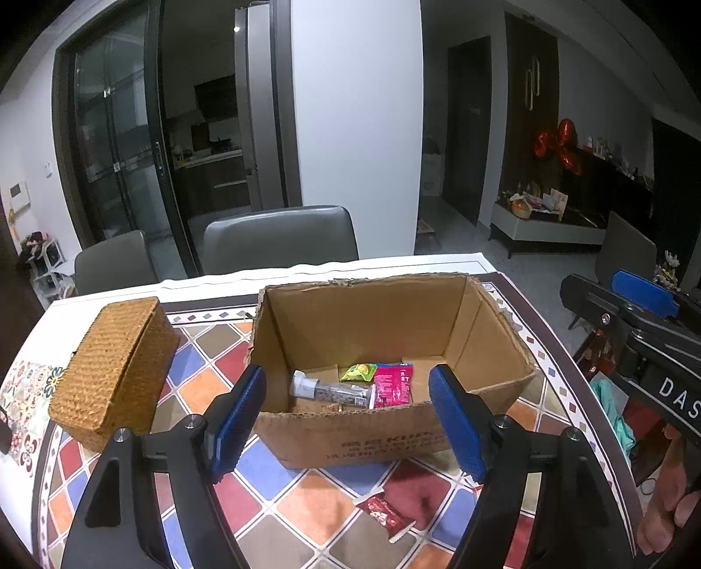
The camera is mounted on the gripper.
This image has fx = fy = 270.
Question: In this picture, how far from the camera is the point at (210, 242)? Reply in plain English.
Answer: Roughly 57.9 centimetres.

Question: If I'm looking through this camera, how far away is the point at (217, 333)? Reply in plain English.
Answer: Somewhere near 43.2 centimetres.

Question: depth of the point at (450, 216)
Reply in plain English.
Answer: Roughly 277.4 centimetres from the viewpoint.

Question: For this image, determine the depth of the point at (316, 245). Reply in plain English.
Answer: 61.1 centimetres, roughly.

